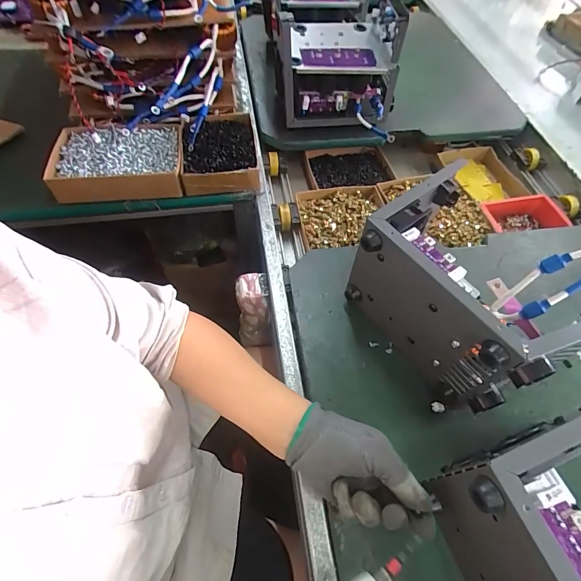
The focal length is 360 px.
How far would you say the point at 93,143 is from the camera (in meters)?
0.621

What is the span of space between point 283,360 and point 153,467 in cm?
18.9

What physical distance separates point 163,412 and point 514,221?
2.409ft

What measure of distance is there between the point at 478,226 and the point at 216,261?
653 mm

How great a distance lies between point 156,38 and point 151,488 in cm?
65.7

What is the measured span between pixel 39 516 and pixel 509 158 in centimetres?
96.2

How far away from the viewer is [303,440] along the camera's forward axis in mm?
327

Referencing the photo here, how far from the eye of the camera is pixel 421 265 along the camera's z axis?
14.41 inches

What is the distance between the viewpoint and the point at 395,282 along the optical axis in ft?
1.360

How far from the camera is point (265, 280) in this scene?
0.554 meters

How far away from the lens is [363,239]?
40.2cm

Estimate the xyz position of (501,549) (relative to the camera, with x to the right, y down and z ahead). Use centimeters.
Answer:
(16.5, 20.3, 27.9)

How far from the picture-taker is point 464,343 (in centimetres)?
36.4

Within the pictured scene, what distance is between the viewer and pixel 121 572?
29.6 cm

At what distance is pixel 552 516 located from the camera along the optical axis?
0.883 ft

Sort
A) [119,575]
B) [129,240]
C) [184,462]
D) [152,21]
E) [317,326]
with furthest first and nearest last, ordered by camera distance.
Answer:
1. [129,240]
2. [152,21]
3. [317,326]
4. [184,462]
5. [119,575]

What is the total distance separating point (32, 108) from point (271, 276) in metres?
0.538

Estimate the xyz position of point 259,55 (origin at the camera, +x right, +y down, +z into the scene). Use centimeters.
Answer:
(-7.9, -59.6, 90.4)

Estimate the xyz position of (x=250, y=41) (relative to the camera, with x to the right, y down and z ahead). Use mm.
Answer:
(-105, -654, 939)

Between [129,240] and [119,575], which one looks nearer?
[119,575]

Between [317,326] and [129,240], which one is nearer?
[317,326]

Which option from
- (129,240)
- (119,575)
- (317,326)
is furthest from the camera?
(129,240)

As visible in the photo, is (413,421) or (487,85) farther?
(487,85)
